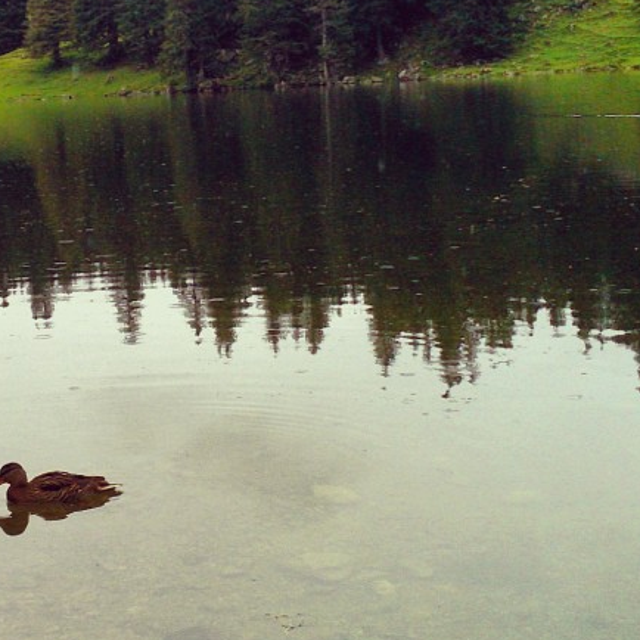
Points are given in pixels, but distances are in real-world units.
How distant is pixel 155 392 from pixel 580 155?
921 inches

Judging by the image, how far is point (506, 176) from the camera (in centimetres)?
2989

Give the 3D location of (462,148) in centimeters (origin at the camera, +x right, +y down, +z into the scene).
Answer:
(509, -614, 3818)

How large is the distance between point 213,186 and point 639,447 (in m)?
23.6

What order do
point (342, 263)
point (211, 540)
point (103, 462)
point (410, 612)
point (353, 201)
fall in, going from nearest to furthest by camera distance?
point (410, 612)
point (211, 540)
point (103, 462)
point (342, 263)
point (353, 201)

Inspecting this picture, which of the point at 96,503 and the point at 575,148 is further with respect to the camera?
the point at 575,148

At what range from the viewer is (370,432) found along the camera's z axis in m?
11.2

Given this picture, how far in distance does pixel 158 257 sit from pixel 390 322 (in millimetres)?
7541

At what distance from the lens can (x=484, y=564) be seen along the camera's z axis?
819cm

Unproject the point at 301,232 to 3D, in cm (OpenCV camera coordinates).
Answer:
(-39, -191, 2338)

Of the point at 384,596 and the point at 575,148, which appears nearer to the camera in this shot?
the point at 384,596

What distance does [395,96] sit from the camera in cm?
7733

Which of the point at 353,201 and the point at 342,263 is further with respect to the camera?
the point at 353,201

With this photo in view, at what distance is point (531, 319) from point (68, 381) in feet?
20.7

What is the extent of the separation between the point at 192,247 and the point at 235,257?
5.77 ft

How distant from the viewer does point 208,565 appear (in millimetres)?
8516

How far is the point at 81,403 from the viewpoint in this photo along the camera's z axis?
1295 centimetres

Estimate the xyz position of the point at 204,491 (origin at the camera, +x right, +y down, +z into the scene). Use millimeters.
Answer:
(-1029, 1514, 10013)

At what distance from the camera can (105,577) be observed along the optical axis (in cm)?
850

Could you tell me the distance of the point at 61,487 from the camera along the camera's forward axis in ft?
32.2

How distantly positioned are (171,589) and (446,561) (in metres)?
2.02

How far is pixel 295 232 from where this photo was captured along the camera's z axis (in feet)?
76.9

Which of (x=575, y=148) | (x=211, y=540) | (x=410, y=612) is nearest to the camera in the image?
(x=410, y=612)
